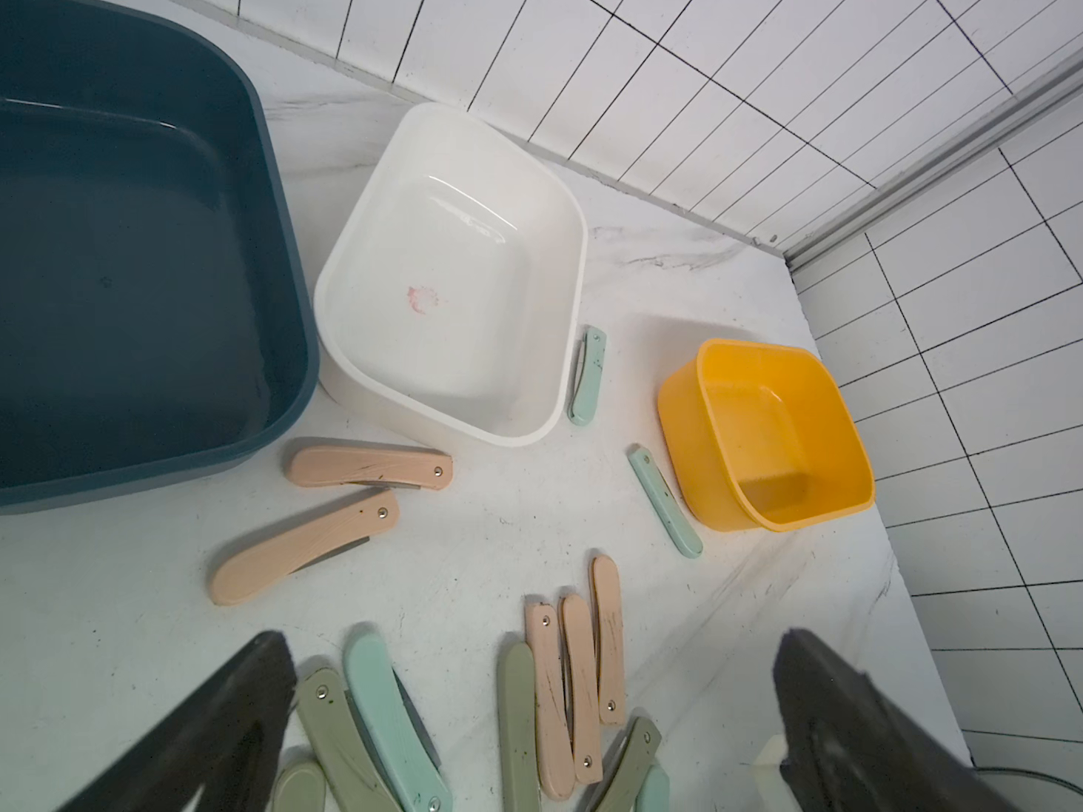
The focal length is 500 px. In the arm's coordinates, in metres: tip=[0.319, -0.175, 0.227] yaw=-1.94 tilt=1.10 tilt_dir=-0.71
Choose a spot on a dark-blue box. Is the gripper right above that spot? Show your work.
Dark-blue box: pixel (41, 269)
Where the gripper would land: (289, 669)
Offset right in the image ~ -0.156 m
Offset up in the image ~ 0.166 m
Image right, in the arm's axes = (cos(yaw), sin(yaw)) = (cos(-1.94), sin(-1.94)) = (-0.361, -0.933)
Image up, in the arm's axes = (-sin(yaw), cos(yaw)) = (0.933, -0.361)
Move = offset right * image right + offset up * image up = -0.156 * (-0.361, -0.933) + 0.166 * (0.933, -0.361) = (0.211, 0.086) m
Target = tip + move = (0.319, -0.175) + (0.211, 0.086) = (0.530, -0.089) m
Distance to move = sqrt(0.211**2 + 0.086**2) = 0.228 m
Lined up (within 0.02 m)? 0.228 >= 0.02, so no
